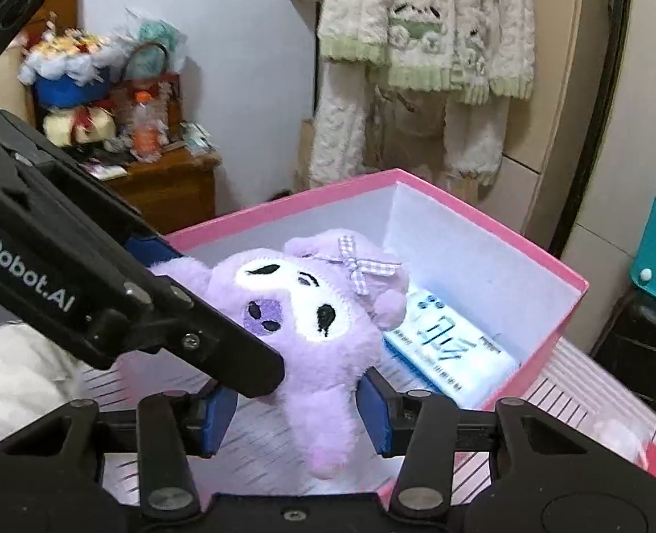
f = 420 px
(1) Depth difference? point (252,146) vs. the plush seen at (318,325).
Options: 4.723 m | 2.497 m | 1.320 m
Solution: 1.320 m
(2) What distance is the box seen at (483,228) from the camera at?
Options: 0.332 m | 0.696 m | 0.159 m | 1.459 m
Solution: 0.332 m
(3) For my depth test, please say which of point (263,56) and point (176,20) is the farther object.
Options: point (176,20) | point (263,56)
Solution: point (263,56)
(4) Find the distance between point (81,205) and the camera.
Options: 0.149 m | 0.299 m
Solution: 0.149 m
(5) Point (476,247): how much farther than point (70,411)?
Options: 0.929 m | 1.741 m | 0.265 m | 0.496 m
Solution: 0.265 m
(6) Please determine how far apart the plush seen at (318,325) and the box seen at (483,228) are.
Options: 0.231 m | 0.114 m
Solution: 0.231 m
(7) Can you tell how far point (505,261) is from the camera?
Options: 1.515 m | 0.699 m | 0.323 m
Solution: 0.323 m
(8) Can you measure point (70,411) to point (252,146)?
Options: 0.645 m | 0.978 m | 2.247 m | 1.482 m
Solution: 1.482 m
